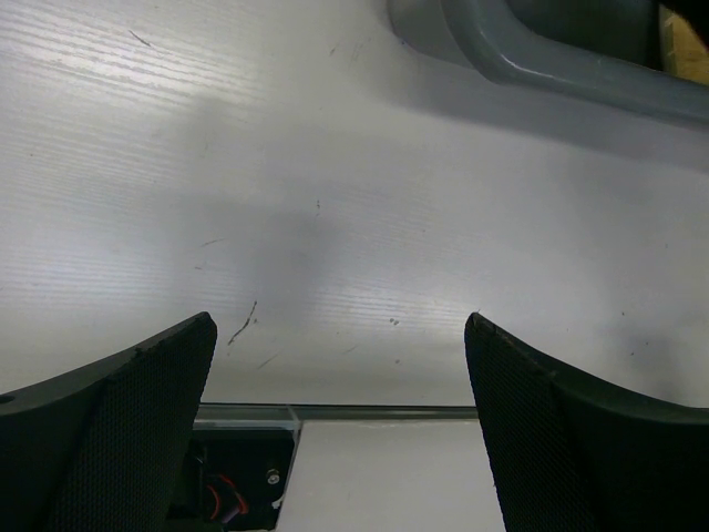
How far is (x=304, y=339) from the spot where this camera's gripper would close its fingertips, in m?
0.204

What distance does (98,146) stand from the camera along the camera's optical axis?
259 mm

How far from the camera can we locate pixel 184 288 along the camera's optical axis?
0.303m

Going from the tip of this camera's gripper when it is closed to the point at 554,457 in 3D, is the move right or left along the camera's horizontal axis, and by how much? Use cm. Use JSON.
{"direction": "right", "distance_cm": 4.4}

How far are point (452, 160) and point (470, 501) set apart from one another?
37.1 cm

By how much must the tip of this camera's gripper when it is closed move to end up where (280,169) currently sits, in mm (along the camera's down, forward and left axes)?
(-86, 148, 44)

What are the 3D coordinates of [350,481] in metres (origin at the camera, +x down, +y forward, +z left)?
(0.200, 0.409, 0.004)

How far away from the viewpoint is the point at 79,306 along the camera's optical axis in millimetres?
285

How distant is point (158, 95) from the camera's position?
26.0cm

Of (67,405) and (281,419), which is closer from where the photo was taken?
(67,405)

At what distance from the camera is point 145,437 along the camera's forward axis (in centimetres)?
10.0

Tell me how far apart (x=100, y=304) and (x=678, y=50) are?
1.553ft

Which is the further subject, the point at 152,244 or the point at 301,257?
the point at 301,257

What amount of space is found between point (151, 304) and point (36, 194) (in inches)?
3.74

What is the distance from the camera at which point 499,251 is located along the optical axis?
0.378 meters

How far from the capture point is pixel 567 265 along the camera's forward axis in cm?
40.9

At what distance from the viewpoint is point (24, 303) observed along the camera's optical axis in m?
0.274

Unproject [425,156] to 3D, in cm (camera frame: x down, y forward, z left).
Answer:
(-8.5, 32.7, -5.4)

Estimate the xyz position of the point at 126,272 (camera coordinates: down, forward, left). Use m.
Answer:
(0.001, 0.288, 0.151)

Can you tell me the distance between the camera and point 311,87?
0.937ft

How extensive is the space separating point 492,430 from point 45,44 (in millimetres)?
290

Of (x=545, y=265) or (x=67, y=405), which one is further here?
(x=545, y=265)

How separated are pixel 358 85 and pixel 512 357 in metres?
0.243

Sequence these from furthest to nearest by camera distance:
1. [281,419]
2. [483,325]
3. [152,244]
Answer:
[281,419], [152,244], [483,325]

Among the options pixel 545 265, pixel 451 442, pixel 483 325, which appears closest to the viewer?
pixel 483 325

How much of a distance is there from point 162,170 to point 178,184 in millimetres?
13

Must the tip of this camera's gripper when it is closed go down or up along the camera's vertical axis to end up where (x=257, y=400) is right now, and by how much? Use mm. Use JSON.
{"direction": "down", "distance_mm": 89}
